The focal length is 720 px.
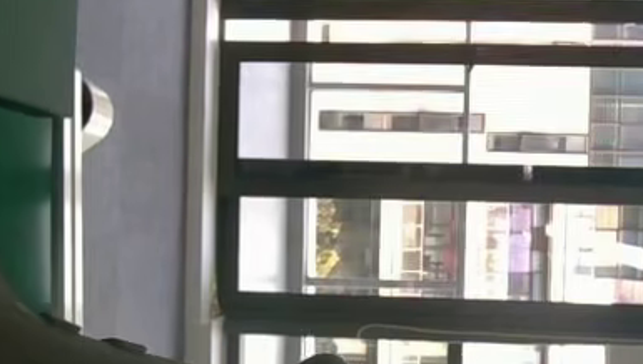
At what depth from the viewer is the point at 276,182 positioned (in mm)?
2981

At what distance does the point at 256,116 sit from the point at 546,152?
119.7cm

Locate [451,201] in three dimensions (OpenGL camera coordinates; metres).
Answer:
(0.519, -0.077, -2.806)

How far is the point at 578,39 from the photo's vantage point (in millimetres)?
2720

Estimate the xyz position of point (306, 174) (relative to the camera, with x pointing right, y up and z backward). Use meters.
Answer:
(-0.049, 0.026, -2.962)

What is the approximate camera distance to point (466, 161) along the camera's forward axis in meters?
2.805

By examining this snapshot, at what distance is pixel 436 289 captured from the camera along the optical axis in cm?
279.4

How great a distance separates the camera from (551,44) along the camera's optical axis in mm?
2740

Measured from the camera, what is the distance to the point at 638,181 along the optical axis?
2.591 m

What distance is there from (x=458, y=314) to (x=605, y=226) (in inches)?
26.04

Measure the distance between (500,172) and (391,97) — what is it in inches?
21.04

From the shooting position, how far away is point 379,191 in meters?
2.874

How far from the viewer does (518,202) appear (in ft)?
8.925

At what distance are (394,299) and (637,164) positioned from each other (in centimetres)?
107.5

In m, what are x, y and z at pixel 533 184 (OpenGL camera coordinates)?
(0.824, -0.009, -2.710)

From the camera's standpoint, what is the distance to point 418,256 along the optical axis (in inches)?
111.36

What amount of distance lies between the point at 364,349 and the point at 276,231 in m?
0.609

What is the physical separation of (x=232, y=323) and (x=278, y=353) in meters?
0.226
